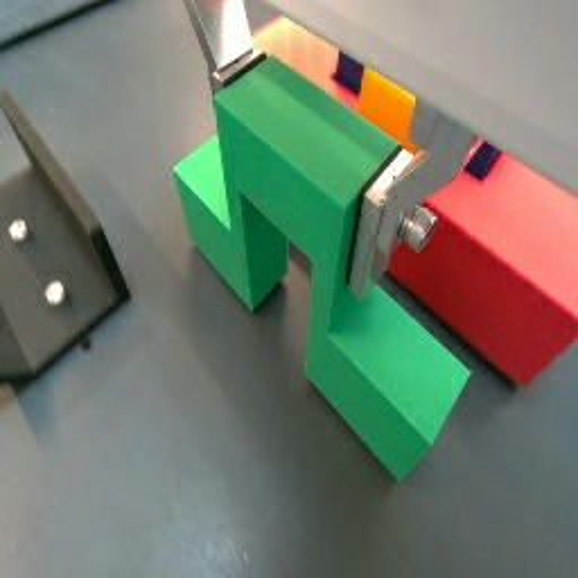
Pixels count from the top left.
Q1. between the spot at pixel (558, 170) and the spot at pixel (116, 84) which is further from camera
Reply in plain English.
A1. My answer is the spot at pixel (116, 84).

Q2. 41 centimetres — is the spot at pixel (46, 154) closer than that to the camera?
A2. yes

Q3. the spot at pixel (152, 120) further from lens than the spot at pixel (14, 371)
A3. yes

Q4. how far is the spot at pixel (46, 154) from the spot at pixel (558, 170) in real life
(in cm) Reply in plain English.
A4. Roughly 22.5 centimetres.

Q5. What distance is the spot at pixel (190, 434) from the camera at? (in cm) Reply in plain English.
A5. The camera is 17.7 centimetres from the spot at pixel (190, 434).

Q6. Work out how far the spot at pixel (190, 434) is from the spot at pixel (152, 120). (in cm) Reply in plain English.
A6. About 20.1 centimetres apart.

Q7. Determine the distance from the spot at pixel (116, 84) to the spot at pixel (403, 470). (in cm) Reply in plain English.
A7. Just about 31.7 centimetres.

